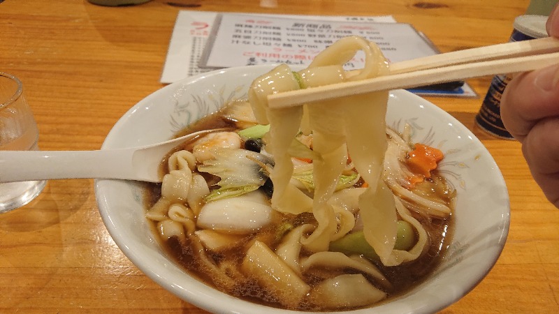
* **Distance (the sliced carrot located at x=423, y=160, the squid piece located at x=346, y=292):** 10 cm
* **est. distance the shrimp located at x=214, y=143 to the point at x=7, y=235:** 12 cm
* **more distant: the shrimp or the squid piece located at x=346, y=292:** The shrimp
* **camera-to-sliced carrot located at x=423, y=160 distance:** 28 cm
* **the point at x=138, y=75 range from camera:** 38 cm
